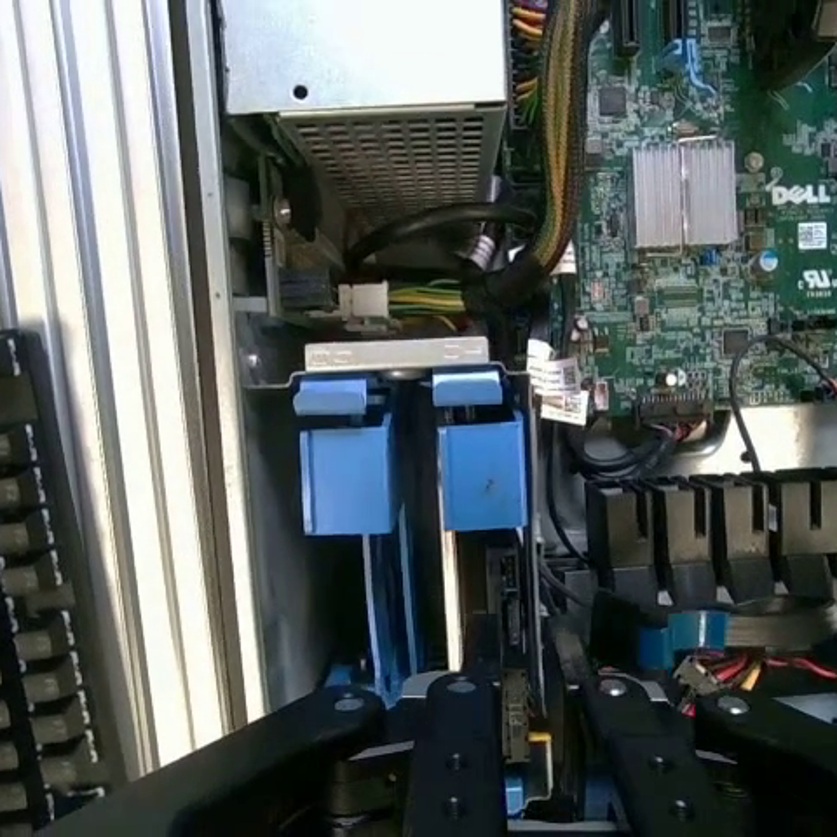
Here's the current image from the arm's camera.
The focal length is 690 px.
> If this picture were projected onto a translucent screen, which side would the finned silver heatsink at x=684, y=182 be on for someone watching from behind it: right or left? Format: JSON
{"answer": "left"}
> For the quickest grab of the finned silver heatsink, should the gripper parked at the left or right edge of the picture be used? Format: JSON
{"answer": "right"}
